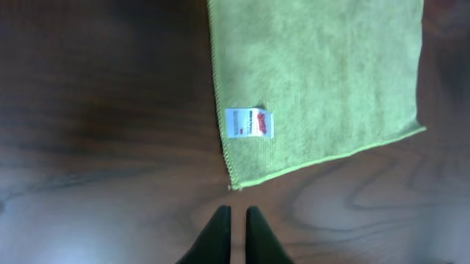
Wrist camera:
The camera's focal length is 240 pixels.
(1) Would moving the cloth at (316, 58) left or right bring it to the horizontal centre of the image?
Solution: Left
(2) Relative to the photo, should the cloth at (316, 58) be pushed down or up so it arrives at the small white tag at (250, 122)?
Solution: Down
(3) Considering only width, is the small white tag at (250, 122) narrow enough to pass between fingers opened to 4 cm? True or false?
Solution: True
